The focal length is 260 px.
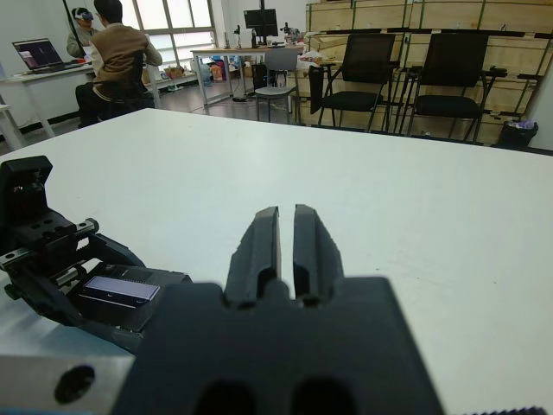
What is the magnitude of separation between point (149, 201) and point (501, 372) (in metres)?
0.45

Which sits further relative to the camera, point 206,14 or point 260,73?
point 206,14

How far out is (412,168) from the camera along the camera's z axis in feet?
1.46

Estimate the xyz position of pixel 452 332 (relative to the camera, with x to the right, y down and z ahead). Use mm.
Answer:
(137, 90, 209)

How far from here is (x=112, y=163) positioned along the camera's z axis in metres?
0.52

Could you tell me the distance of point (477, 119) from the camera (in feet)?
6.70

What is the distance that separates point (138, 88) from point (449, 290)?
272.6 centimetres

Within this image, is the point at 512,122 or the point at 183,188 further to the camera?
the point at 512,122

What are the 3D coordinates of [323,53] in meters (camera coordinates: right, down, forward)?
(0.398, -1.752, 2.656)

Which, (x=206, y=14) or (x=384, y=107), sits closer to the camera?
(x=384, y=107)

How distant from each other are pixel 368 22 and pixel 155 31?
353.5 cm

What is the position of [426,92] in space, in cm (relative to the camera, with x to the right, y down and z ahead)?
(119.5, -109.2, 216.1)

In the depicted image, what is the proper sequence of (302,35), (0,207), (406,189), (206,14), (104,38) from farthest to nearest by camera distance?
(206,14)
(302,35)
(104,38)
(406,189)
(0,207)

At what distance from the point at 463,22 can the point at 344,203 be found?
2485 mm

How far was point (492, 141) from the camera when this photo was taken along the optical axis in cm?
215.6

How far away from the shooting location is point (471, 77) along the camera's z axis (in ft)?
6.42

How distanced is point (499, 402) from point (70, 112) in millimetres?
4489

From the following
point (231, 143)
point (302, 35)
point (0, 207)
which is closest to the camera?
point (0, 207)

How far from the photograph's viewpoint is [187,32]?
177.57 inches

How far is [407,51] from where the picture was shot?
2.15 metres

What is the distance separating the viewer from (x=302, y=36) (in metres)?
3.49

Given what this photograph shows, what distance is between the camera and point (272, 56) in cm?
251.2

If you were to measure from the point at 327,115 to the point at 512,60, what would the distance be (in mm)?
1477
